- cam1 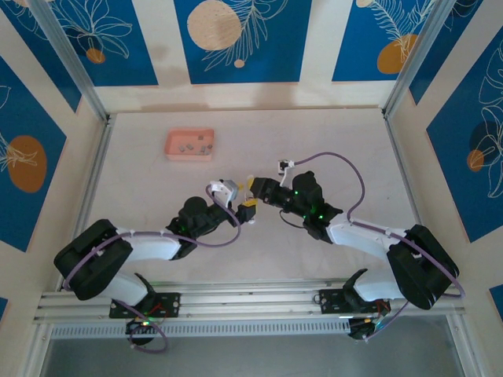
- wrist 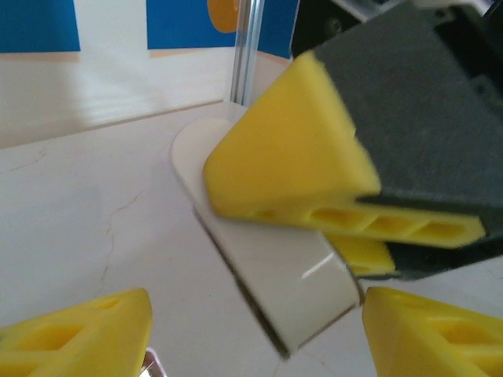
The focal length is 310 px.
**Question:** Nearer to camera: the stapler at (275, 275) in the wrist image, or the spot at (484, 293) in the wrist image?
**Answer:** the stapler at (275, 275) in the wrist image

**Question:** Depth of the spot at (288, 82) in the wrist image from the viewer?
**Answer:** 2.7 in

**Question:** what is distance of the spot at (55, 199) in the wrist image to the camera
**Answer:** 14.6 in

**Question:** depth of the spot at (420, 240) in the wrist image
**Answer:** 2.9 in

